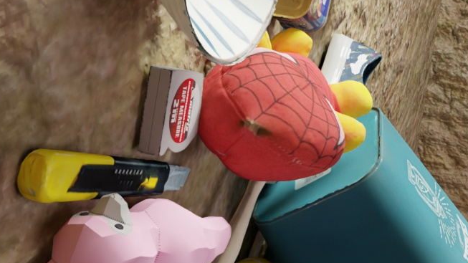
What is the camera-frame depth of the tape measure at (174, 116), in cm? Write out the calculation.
Edge pixels: (173, 67), (161, 155)
Real span across the view ≈ 6.4 cm
Apparent span = √((173 − 161)² + (155 − 67)²) = 89 px
Focal length ≈ 660 px
Distance from the camera = focal length × real span / apparent span = 660 × 6.4 / 89 = 47.5 cm
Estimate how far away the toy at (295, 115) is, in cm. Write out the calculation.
Edge pixels: (201, 105), (372, 105)
Real span across the view ≈ 14.9 cm
Apparent span = 372 − 201 = 171 px
Distance from the camera = focal length × real span / apparent span = 660 × 14.9 / 171 = 57.5 cm
